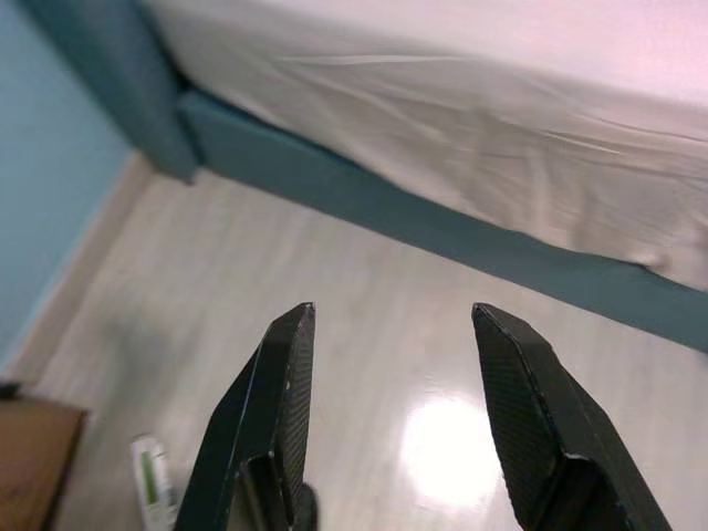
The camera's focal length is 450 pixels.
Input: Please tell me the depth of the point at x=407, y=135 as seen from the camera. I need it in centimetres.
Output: ~51.6 centimetres
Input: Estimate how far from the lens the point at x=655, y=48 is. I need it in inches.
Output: ~15.4 inches
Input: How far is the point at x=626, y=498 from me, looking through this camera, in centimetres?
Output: ~6.1 centimetres
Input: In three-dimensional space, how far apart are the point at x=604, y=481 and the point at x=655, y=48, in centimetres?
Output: ~45.7 centimetres
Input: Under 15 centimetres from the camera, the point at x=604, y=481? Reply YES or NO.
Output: YES
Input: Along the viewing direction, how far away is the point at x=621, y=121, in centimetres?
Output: ~40.2 centimetres
